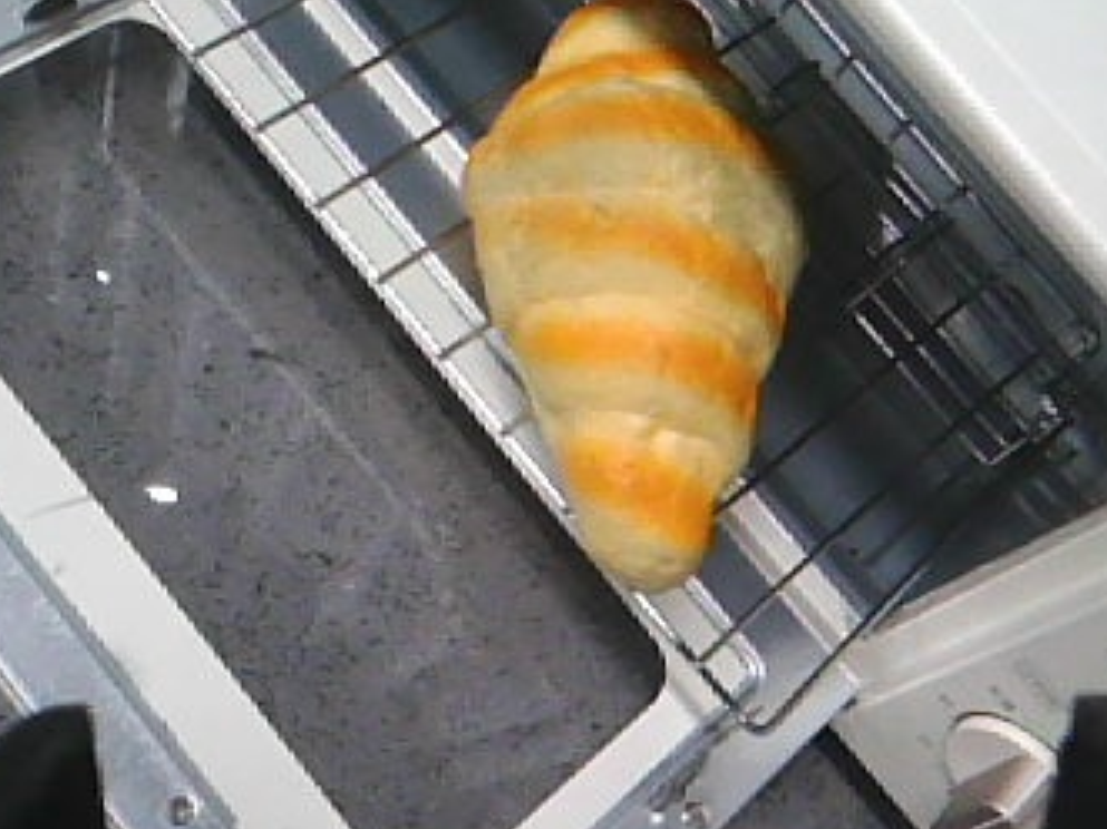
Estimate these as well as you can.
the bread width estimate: 7.2 cm
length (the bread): 11.4 cm
